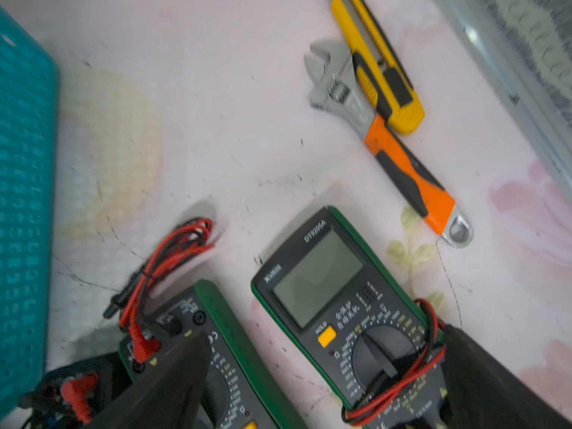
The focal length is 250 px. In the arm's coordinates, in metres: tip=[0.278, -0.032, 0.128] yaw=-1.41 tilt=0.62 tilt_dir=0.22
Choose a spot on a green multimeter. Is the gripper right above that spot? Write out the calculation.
Green multimeter: pixel (316, 281)
Going straight down, the gripper lands at: (328, 294)
Offset right in the picture ≈ -0.009 m
Offset up in the picture ≈ 0.009 m
Picture right, in the arm's axes = (cos(yaw), sin(yaw)) = (cos(-1.41), sin(-1.41)) = (0.160, -0.987)
Picture up, in the arm's axes = (-sin(yaw), cos(yaw)) = (0.987, 0.160)
Move = offset right * picture right + offset up * picture up = -0.009 * (0.160, -0.987) + 0.009 * (0.987, 0.160) = (0.007, 0.010) m
Target = tip + move = (0.278, -0.032) + (0.007, 0.010) = (0.285, -0.022) m
Length of the move = sqrt(0.007^2 + 0.010^2) = 0.012 m
Lined up (within 0.02 m)? 0.012 < 0.02, so yes
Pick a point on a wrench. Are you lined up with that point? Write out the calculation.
Wrench: pixel (393, 145)
Going straight down, the gripper lands at: (328, 294)
Offset right in the picture ≈ 0.052 m
Offset up in the picture ≈ 0.107 m
Picture right, in the arm's axes = (cos(yaw), sin(yaw)) = (cos(-1.41), sin(-1.41)) = (0.160, -0.987)
Picture up, in the arm's axes = (-sin(yaw), cos(yaw)) = (0.987, 0.160)
Move = offset right * picture right + offset up * picture up = 0.052 * (0.160, -0.987) + 0.107 * (0.987, 0.160) = (0.114, -0.034) m
Target = tip + move = (0.278, -0.032) + (0.114, -0.034) = (0.392, -0.066) m
Length of the move = sqrt(0.114^2 + (-0.034)^2) = 0.119 m
Lined up (within 0.02 m)? 0.119 >= 0.02, so no
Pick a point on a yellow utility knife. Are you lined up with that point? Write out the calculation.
Yellow utility knife: pixel (377, 59)
Going straight down, the gripper lands at: (328, 294)
Offset right in the picture ≈ 0.041 m
Offset up in the picture ≈ 0.177 m
Picture right, in the arm's axes = (cos(yaw), sin(yaw)) = (cos(-1.41), sin(-1.41)) = (0.160, -0.987)
Picture up, in the arm's axes = (-sin(yaw), cos(yaw)) = (0.987, 0.160)
Move = offset right * picture right + offset up * picture up = 0.041 * (0.160, -0.987) + 0.177 * (0.987, 0.160) = (0.181, -0.012) m
Target = tip + move = (0.278, -0.032) + (0.181, -0.012) = (0.459, -0.044) m
Length of the move = sqrt(0.181^2 + (-0.012)^2) = 0.181 m
Lined up (within 0.02 m)? 0.181 >= 0.02, so no
